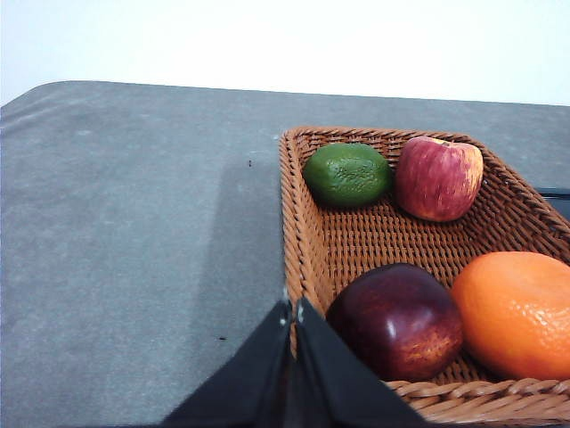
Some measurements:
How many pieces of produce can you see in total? There are four pieces of produce in view.
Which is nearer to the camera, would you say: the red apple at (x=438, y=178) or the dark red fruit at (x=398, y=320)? The closer one is the dark red fruit.
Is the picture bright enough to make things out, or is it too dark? Bright enough, with clear lighting.
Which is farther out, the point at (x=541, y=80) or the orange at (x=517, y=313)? The point at (x=541, y=80) is further.
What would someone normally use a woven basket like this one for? It is normally used for holding or carrying things such as food.
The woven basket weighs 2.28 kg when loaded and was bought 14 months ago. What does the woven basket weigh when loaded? 2.28 kg
